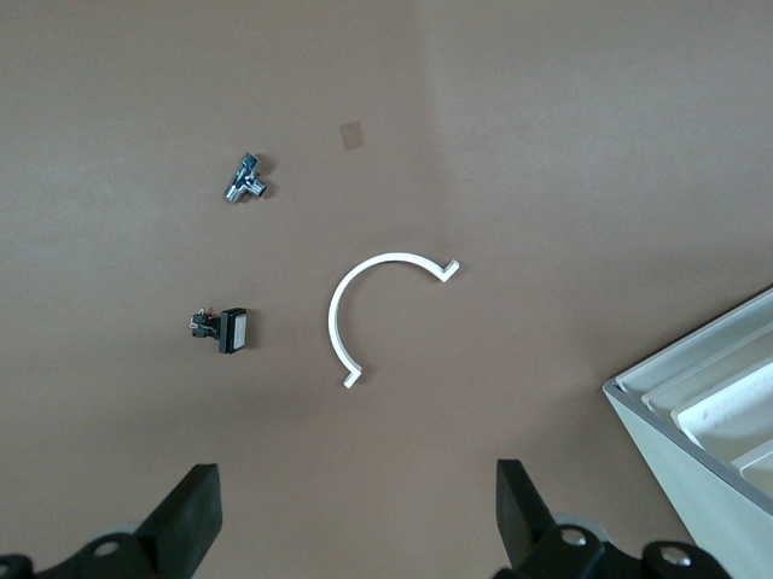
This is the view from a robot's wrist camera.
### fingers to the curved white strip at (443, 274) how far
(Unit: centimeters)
39.8 cm

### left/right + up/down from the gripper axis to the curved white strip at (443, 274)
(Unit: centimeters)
right by 7.2 cm and up by 5.2 cm

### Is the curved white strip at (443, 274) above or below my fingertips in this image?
above

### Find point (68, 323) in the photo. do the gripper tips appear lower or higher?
lower

